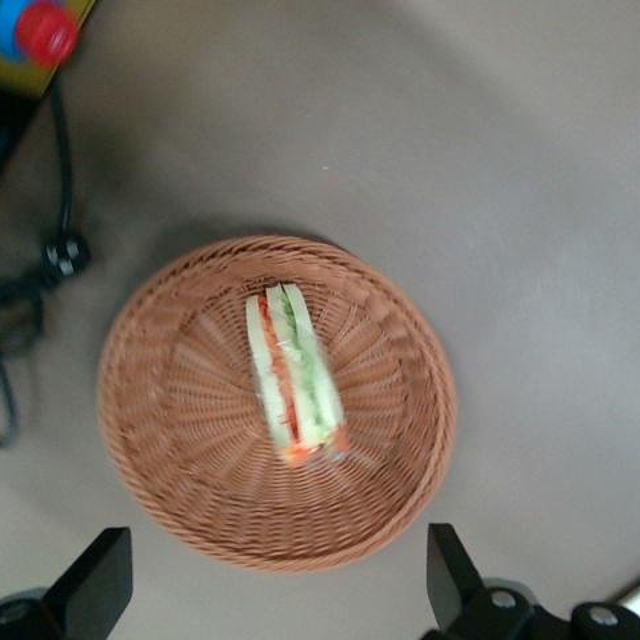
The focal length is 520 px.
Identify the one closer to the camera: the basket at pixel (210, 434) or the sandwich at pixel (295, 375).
the sandwich

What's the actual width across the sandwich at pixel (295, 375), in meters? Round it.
roughly 0.05 meters

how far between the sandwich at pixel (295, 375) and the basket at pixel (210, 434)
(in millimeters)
roughly 147 millimeters

